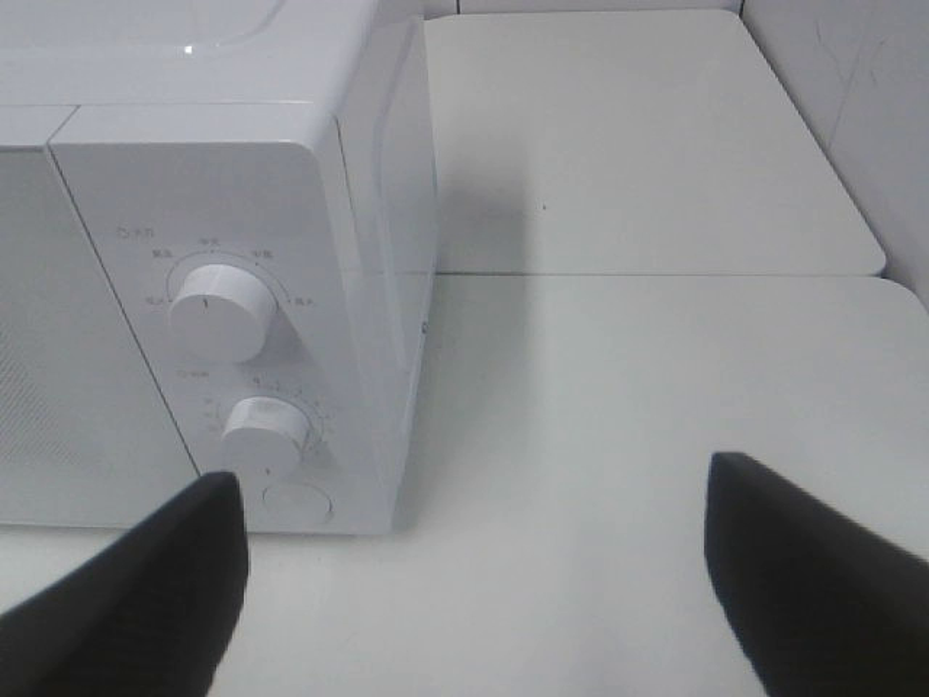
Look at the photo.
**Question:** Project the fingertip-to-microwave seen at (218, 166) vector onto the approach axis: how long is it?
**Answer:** 0.151 m

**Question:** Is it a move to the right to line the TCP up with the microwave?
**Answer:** no

